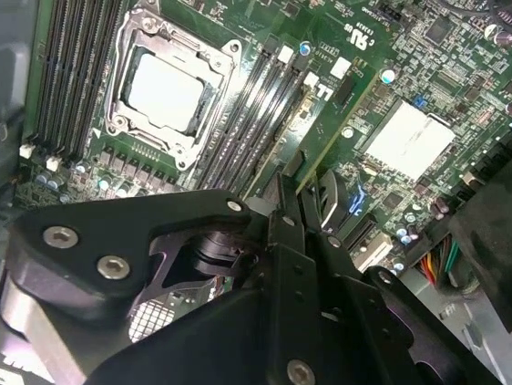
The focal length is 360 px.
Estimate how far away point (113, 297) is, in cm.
6.6
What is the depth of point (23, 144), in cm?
26.1
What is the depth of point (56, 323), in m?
0.066
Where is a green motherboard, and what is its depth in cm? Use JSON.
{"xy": [381, 68], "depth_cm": 22.6}
